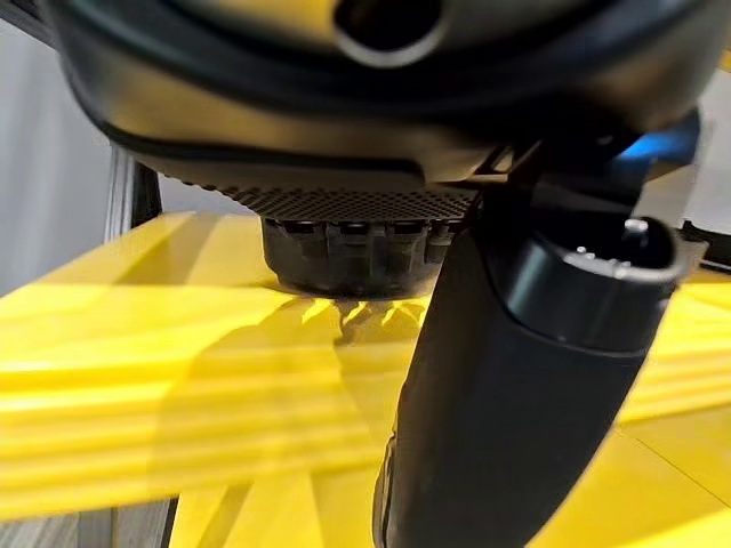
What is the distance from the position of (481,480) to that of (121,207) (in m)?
0.537

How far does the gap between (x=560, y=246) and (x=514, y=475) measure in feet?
0.151

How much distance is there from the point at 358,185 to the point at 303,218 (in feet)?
0.119

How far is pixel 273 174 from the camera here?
0.066 m

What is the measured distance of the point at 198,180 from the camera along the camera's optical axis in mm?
70

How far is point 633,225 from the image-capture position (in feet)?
0.185

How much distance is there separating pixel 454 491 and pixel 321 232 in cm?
8.3

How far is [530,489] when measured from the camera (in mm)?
70

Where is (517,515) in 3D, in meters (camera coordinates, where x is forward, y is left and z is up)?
(0.074, -0.029, -0.047)

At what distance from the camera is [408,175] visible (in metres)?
0.065

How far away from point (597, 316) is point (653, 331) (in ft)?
0.037

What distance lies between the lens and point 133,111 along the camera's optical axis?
0.052 meters

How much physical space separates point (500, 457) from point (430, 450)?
1.5cm

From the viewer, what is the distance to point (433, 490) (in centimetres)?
7.7

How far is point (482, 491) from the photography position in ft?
0.238

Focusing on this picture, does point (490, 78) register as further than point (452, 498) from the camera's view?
No

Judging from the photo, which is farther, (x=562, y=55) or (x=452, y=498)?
(x=452, y=498)

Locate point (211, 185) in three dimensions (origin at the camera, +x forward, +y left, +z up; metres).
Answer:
(0.074, 0.035, 0.022)

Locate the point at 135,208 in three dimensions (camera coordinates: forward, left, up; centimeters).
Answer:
(45.9, 32.1, 10.9)

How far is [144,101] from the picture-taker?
0.163ft
